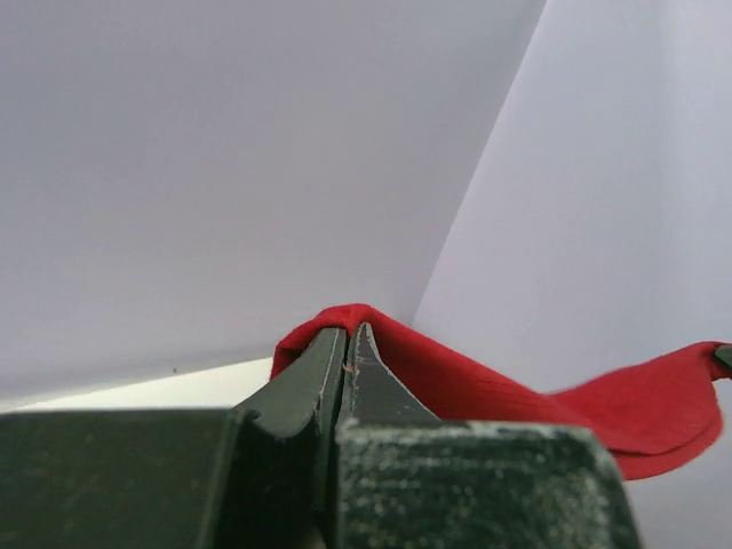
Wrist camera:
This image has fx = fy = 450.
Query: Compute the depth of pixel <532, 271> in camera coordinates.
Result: 100.1 cm
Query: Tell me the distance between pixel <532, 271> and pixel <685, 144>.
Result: 36.8 cm
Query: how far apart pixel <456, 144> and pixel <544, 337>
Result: 47.3 cm
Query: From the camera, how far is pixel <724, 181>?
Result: 71.1 cm
